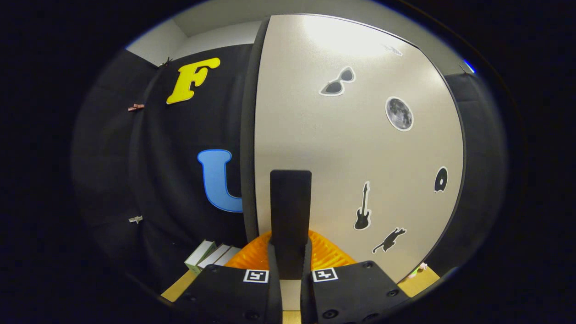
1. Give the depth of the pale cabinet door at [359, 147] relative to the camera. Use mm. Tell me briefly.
The camera sees the pale cabinet door at [359, 147] at a depth of 144 millimetres.
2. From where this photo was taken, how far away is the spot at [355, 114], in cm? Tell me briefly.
Along the camera's viewing axis, the spot at [355, 114] is 14.2 centimetres out.
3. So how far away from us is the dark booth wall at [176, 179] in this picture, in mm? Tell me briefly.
The estimated depth of the dark booth wall at [176, 179] from the camera is 553 millimetres.
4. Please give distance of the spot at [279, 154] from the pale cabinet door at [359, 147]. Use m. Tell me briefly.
Straight-line distance, the spot at [279, 154] to the pale cabinet door at [359, 147]: 0.084 metres.
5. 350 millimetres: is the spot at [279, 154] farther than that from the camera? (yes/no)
no
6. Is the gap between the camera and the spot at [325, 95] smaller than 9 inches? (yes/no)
yes
